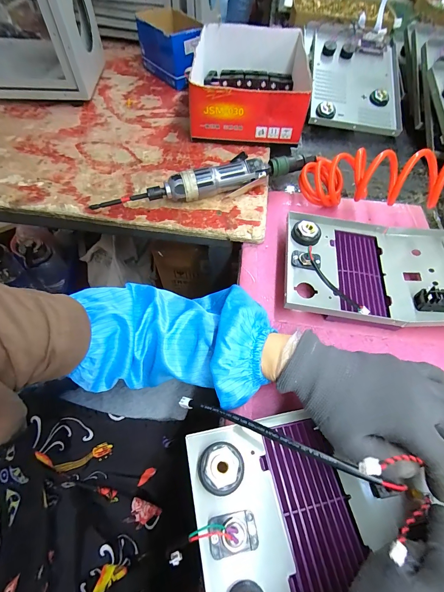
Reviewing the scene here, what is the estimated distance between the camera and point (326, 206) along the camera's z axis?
0.439 m

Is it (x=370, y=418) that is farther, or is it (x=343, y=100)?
(x=343, y=100)

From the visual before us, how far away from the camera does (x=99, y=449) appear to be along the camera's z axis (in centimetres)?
36.4

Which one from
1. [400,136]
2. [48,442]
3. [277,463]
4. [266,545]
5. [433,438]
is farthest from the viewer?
[400,136]

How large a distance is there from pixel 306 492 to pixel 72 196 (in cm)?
49.0

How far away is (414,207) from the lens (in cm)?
45.7

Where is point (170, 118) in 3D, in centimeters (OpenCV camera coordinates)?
(-10.6, -36.6, 56.9)

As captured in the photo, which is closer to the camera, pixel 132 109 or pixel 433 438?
pixel 433 438

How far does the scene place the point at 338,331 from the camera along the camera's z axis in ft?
1.101

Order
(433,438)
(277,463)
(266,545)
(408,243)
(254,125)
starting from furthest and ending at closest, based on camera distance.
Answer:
(254,125)
(408,243)
(277,463)
(266,545)
(433,438)

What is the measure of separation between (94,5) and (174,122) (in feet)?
1.578

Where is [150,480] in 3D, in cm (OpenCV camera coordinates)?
(-10.6, 27.4, 41.1)

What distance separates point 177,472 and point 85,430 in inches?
6.48

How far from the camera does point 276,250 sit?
39.8cm

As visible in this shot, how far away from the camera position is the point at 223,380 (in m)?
0.250

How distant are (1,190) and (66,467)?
1.397 feet

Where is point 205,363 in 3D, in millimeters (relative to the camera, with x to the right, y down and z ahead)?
(-17, 68, 278)

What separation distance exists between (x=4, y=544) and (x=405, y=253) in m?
0.506

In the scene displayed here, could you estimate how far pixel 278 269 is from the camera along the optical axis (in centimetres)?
37.6

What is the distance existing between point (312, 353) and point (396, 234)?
0.266 metres

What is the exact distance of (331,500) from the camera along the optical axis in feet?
0.792

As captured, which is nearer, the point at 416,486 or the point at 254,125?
the point at 416,486

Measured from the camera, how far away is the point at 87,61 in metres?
0.604
